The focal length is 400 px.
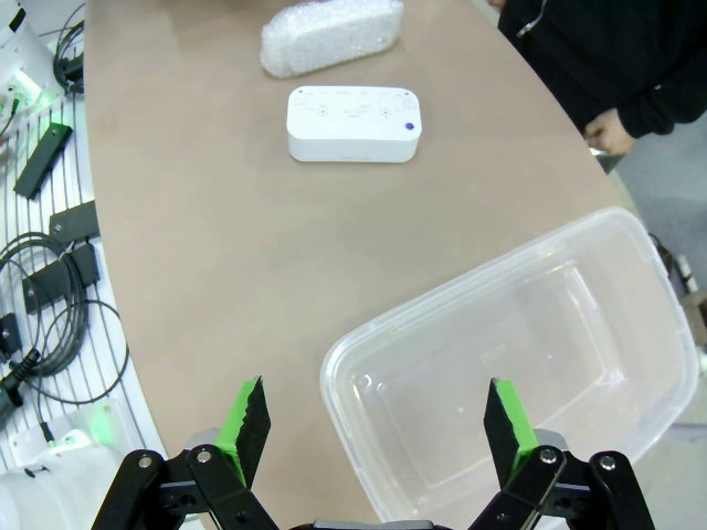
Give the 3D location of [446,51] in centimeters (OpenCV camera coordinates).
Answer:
(12.5, -30.1, 47.8)

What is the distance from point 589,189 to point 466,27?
0.961 ft

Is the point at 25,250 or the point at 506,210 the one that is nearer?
the point at 506,210

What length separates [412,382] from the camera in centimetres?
36.6

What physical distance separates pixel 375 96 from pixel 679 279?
186.2 cm

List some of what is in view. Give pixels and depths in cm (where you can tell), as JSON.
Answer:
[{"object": "bare white unwrapped clock", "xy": [354, 125], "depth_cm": 38.1}, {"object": "clear plastic tub", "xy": [508, 342]}]

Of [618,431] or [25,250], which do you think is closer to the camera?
[618,431]

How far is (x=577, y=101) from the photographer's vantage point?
23.14 inches

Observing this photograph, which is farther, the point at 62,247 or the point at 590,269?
the point at 62,247

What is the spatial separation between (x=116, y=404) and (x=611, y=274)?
632 mm

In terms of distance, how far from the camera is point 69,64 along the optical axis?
59.5cm

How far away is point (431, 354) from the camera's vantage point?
37.4 centimetres

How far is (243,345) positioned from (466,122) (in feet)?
1.16

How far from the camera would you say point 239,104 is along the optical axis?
0.44 meters

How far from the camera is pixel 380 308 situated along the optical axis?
383 mm

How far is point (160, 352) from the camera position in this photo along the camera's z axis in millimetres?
359

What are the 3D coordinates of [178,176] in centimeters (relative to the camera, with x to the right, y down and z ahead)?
(-19.4, -10.8, 40.7)

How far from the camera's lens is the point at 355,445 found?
0.824 feet
